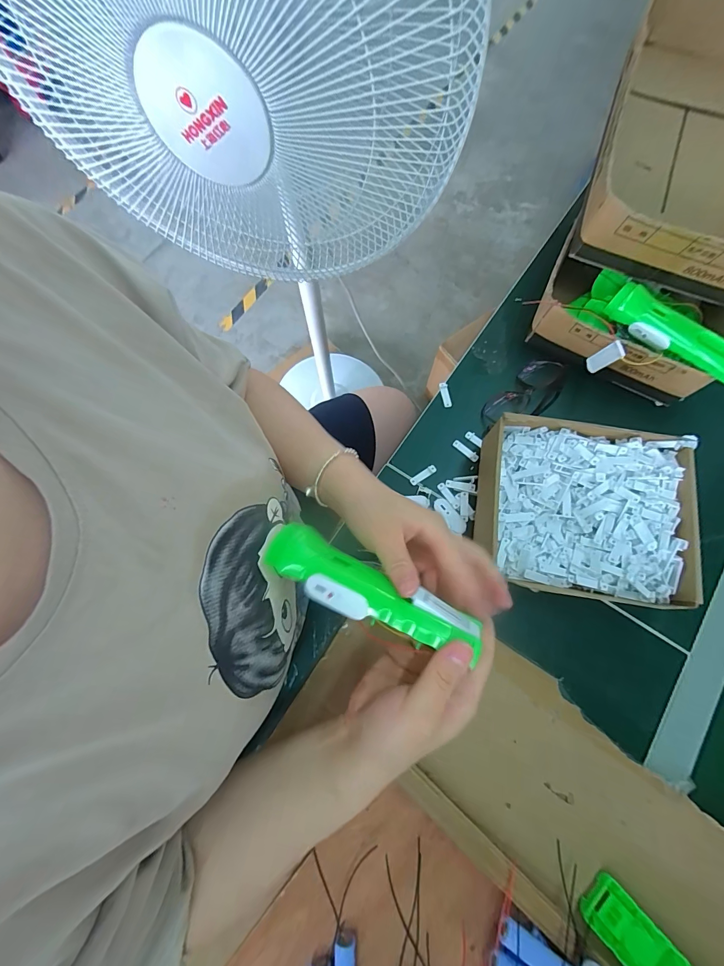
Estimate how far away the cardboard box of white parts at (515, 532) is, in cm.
41.7
